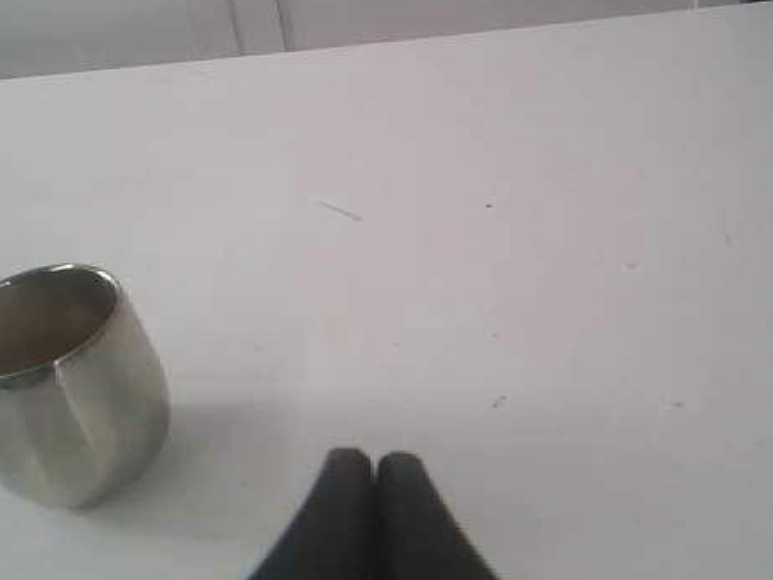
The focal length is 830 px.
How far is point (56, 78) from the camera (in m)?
0.75
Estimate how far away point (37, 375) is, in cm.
28.6
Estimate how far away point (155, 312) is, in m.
0.44
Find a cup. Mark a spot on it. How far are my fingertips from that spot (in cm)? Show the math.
Where the fingertips would meet: at (370, 513), depth ≈ 12.0 cm
Cup: at (63, 403), depth ≈ 29.5 cm
Ahead = object depth - fingertip depth = 29.5 - 12.0 = 17.5 cm
Right of the fingertips ≈ -10.9 cm
Down from the fingertips ≈ 0.7 cm
Distance = sqrt(ahead^2 + right^2 + down^2) = sqrt(17.5^2 + (-10.9)^2 + 0.7^2) = 20.6 cm
